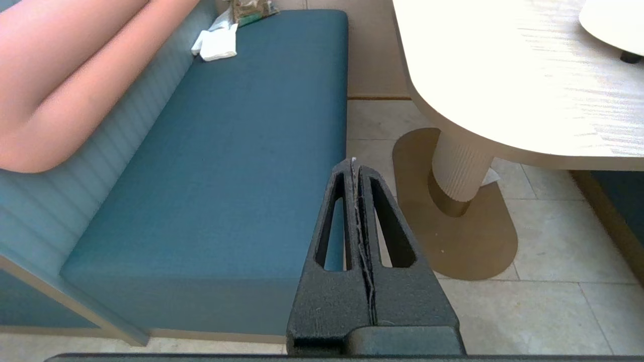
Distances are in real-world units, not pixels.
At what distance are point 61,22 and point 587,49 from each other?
879mm

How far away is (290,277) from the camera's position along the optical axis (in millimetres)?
599

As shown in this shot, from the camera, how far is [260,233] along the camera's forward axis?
0.657 m

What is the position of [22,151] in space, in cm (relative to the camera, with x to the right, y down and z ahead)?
(-50.1, -5.8, 54.0)

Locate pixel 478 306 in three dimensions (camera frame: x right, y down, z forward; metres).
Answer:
(0.469, 0.365, 0.976)

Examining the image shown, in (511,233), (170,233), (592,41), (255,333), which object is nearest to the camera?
(592,41)

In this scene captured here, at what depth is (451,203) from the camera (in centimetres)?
115.4

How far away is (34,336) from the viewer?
0.958m

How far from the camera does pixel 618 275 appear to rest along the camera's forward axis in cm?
101.7

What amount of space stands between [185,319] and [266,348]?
236mm

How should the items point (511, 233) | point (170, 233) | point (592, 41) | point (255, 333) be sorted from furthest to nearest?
point (511, 233) > point (255, 333) > point (170, 233) > point (592, 41)

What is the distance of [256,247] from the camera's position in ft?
2.086

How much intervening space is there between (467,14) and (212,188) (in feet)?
2.023

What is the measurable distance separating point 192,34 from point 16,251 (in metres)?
0.818

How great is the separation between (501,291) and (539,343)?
0.161 m

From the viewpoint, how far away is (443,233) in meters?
1.124

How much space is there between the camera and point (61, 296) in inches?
27.76

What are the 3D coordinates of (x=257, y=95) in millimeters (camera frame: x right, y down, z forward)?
(-192, -266, 957)

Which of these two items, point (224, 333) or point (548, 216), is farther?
point (548, 216)

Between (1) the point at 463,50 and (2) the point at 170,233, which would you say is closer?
(1) the point at 463,50

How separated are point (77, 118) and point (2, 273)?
1.158 ft

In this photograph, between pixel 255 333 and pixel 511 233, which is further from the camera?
pixel 511 233

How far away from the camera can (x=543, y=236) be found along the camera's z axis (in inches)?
44.10
